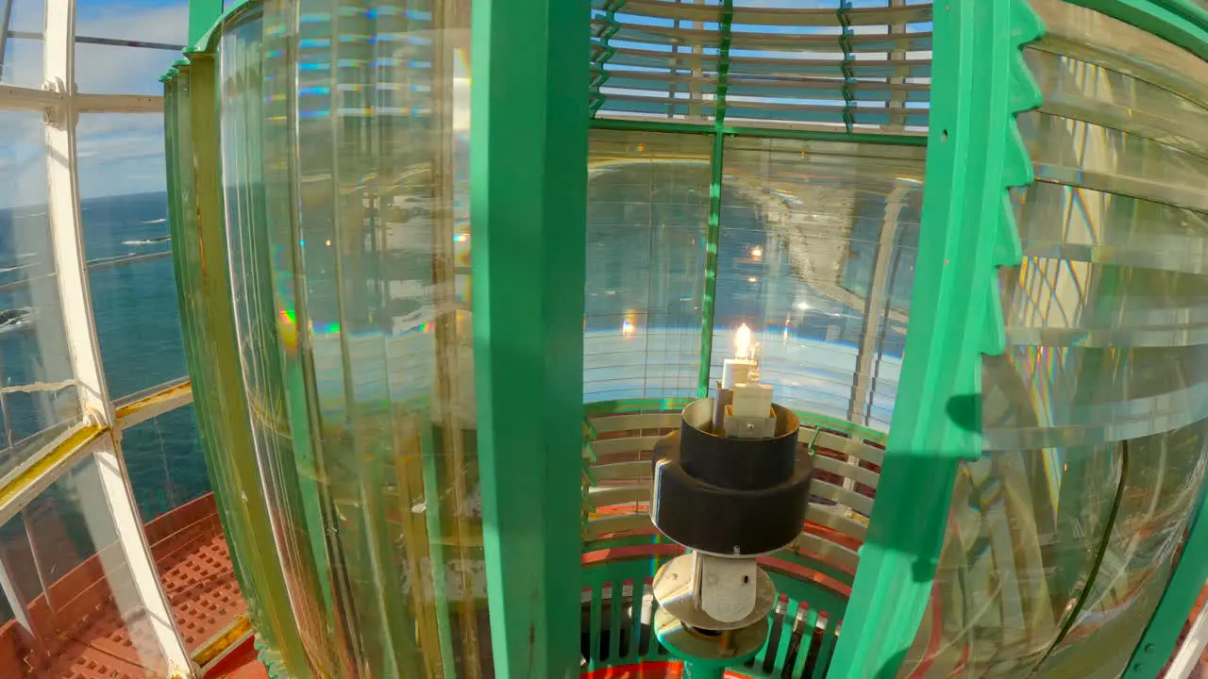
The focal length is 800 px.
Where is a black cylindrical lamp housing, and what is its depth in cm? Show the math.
Pixel: (729, 486)
Edges: (654, 481), (808, 492)
Size in pixels = √((808 − 654)² + (492 − 481)²) = 154 px
Real size ≈ 21.0 cm
Distance = focal length × real size / size in pixels = 800 × 21.0 / 154 = 109.1 cm
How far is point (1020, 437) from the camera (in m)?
0.918
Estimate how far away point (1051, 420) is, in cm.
94.7
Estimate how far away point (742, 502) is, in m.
1.056
